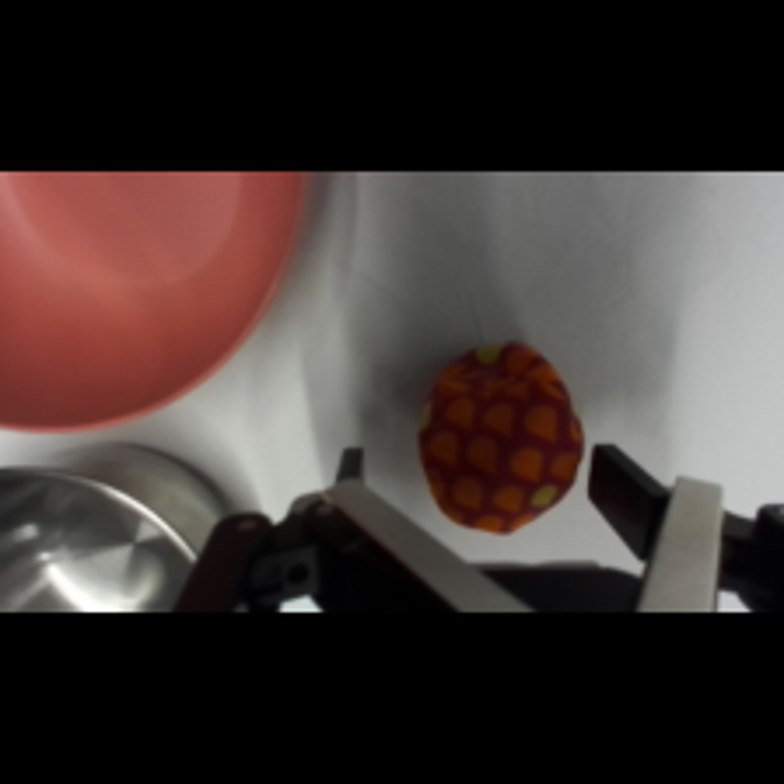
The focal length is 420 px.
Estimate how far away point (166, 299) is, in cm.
17.2
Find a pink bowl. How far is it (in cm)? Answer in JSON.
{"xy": [124, 288], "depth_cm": 17.3}
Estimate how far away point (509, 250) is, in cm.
16.9
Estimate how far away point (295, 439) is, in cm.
19.3
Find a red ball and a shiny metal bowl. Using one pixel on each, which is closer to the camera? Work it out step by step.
Red ball: at (502, 435), depth: about 13.2 cm
Shiny metal bowl: at (89, 533), depth: about 20.9 cm
Comparison: 13.2 < 20.9
Closer to the camera: red ball
